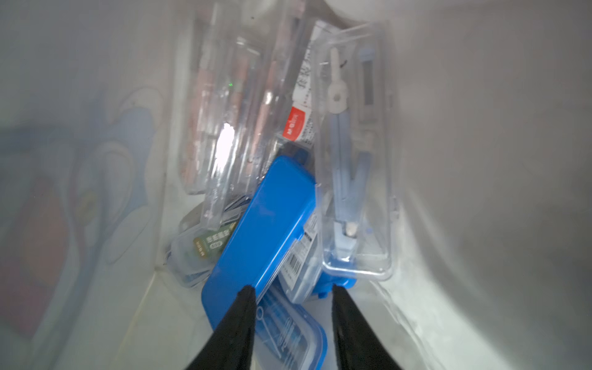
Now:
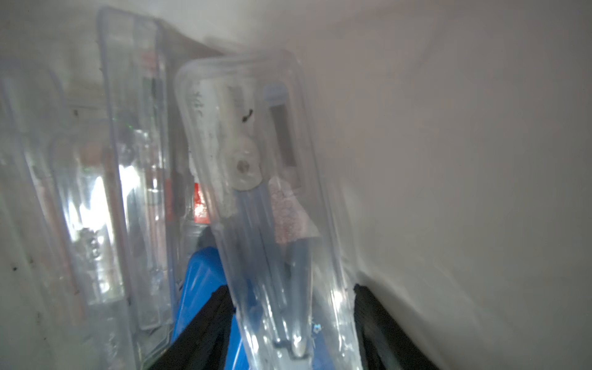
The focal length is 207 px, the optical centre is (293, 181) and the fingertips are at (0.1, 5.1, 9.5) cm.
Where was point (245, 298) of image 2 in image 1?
[326, 183]
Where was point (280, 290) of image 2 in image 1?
[345, 186]
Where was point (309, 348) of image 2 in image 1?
[358, 232]
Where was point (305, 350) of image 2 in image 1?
[355, 232]
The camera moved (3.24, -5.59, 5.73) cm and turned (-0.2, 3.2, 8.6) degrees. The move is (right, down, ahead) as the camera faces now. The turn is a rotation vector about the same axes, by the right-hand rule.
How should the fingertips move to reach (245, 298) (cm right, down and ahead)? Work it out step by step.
Same point in image 1: (326, 183)
Lens distortion: small
Without the rotation = (326, 183) rotated by (0.2, -3.2, -8.6) degrees = (314, 178)
Parallax in y = 178 − 298 = -120 px
Pixels from centre = 178 − 181 = -3 px
Depth = (focal length × move down − pixels from centre × move ahead) / parallax = (207 × (-5.59) − (-3) × 5.73) / (-120) = (-1157.13 − (-17.19)) / (-120) = -1139.94 / (-120) = 9.5 cm
Right of the camera ≈ -2.2 cm
Down from the camera ≈ 5.0 cm
Offset = (right, down, depth) − fingertips = (-2.2, 5.0, 9.5) − (0.1, 5.1, 9.5) = (-2.3, -0.1, 0.0) cm
Between the fingers? maybe
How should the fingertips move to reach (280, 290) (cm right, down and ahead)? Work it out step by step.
Same point in image 1: (345, 186)
Lens distortion: small
Without the rotation = (345, 186) rotated by (0.2, -3.2, -8.6) degrees = (333, 178)
Parallax in y = 178 − 290 = -112 px
Pixels from centre = 178 − 181 = -3 px
Depth = (focal length × move down − pixels from centre × move ahead) / parallax = (207 × (-5.59) − (-3) × 5.73) / (-112) = (-1157.13 − (-17.19)) / (-112) = -1139.94 / (-112) = 10.2 cm
Right of the camera ≈ -0.6 cm
Down from the camera ≈ 5.0 cm
Offset = (right, down, depth) − fingertips = (-0.6, 5.0, 10.2) − (0.1, 5.1, 9.5) = (-0.7, -0.1, 0.7) cm
Between the fingers? maybe
